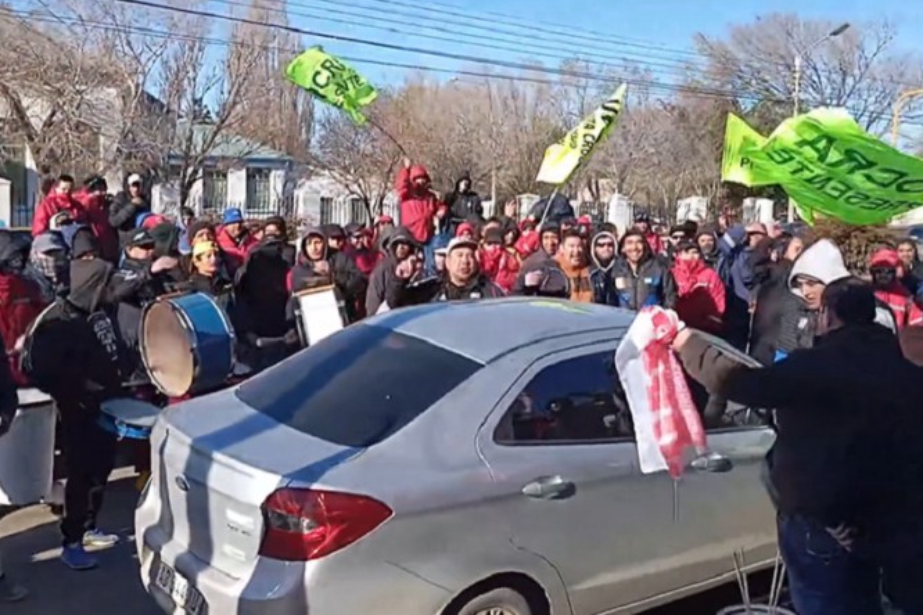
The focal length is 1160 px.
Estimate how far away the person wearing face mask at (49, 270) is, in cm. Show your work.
Endpoints: (46, 232), (53, 301)
True span ≈ 37.0 cm
Span in the image = √((53 − 46)² + (301 − 232)²) = 69 px
Distance from the camera = focal length × true span ÷ span in the image = 1160 × 37.0 ÷ 69 = 622.0 cm
